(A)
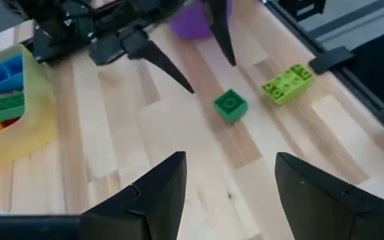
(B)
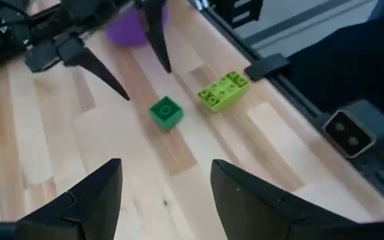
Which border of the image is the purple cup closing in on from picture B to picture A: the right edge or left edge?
right edge
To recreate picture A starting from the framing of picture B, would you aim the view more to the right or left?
left
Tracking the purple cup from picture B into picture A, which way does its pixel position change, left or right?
right
